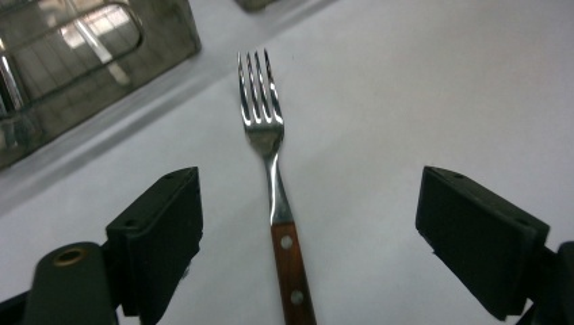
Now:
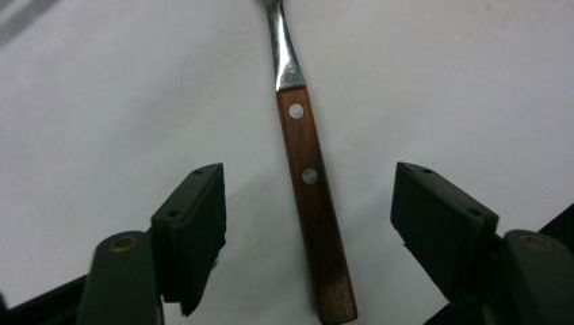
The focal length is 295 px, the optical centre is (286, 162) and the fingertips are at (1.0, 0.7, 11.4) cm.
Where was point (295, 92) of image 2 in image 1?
[286, 227]
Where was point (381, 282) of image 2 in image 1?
out of view
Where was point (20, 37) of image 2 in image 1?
[74, 174]
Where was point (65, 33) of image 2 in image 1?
[110, 173]
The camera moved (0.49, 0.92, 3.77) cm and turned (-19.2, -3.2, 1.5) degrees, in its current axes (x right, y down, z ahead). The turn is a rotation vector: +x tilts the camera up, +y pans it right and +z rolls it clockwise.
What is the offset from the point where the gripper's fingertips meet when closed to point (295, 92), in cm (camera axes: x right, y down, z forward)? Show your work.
In image 1: (286, 227)
Lens distortion: small
With the camera's turn undone = (286, 227) rotated by (19.2, 3.2, -1.5) degrees = (303, 127)
Parallax in y = 127 - 92 = 35 px
Pixels from centre = 127 - 162 = -35 px
Depth = (focal length * move down - pixels from centre * move ahead) / parallax = (295 * 0.92 - (-35) * 3.77) / 35 = (271.4 - (-131.95)) / 35 = 403.35 / 35 = 11.5 cm
Right of the camera = (x - centre x) * depth / focal length = (295 - 286) * 11.5 / 295 = 0.4 cm
Down from the camera = (y - centre y) * depth / focal length = (92 - 162) * 11.5 / 295 = -2.7 cm
From the fingertips = (right, down, depth) - fingertips = (0.4, -2.7, 11.5) - (1.0, 0.7, 11.4) = (-0.6, -3.4, 0.1) cm
Is that point where the fingertips would close? no
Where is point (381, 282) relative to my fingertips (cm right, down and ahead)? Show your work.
In image 1: out of view, so can't triangulate
Depth by eye: about 12.5 cm
Right of the camera = (x - centre x) * depth / focal length = (381 - 286) * 12.5 / 295 = 4.0 cm
Down from the camera = (y - centre y) * depth / focal length = (282 - 162) * 12.5 / 295 = 5.1 cm
From the fingertips = (right, down, depth) - fingertips = (4.0, 5.1, 12.5) - (1.0, 0.7, 11.4) = (3.0, 4.4, 1.1) cm
Is that point where the fingertips would close? no
